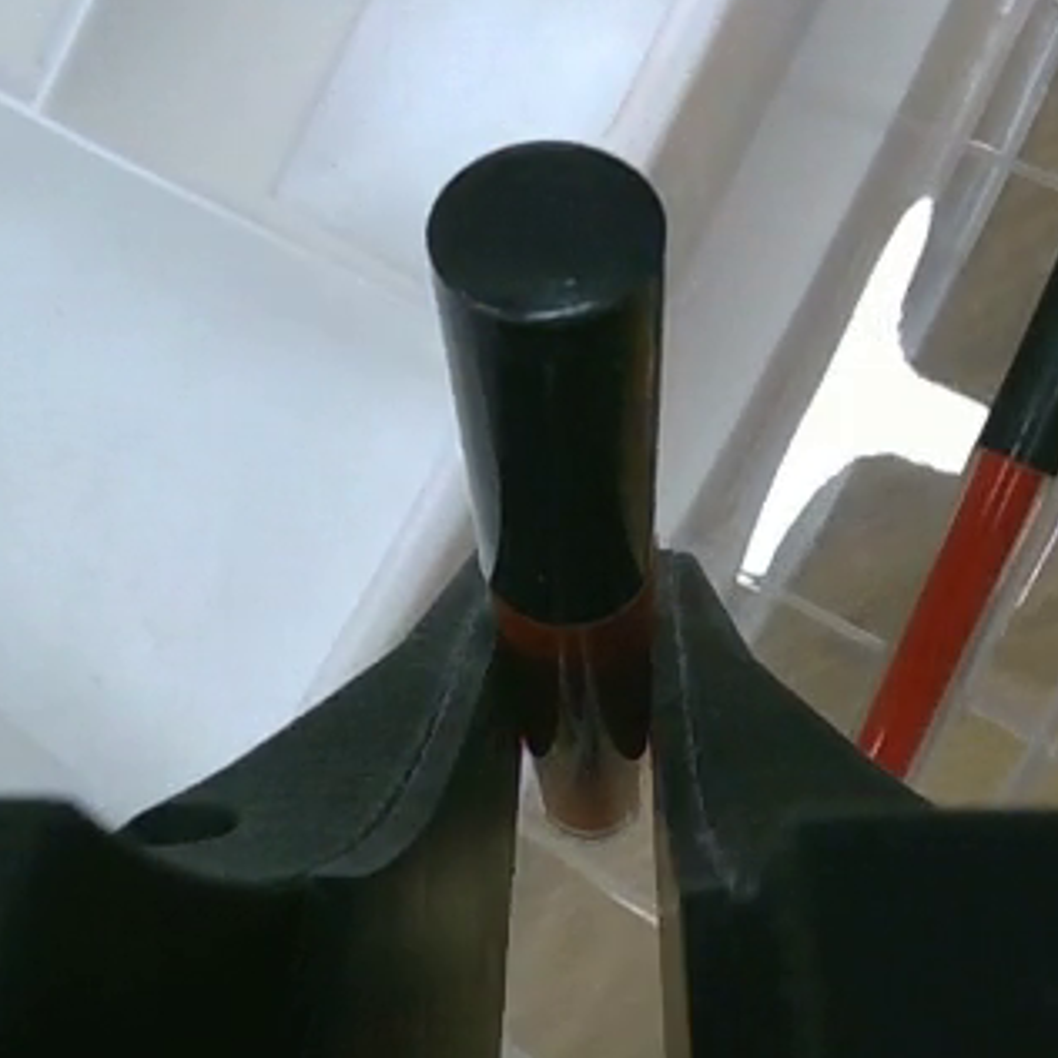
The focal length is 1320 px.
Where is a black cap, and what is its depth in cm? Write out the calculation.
Location: (547, 236)
Endpoints: (453, 385), (657, 385)
Span in pixels = 657 − 453 = 204 px
Real span ≈ 1.4 cm
Depth = focal length × real span / span in pixels = 1320 × 1.4 / 204 = 9.1 cm
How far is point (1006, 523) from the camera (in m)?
0.201
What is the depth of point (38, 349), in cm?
20.0
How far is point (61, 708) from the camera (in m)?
0.194
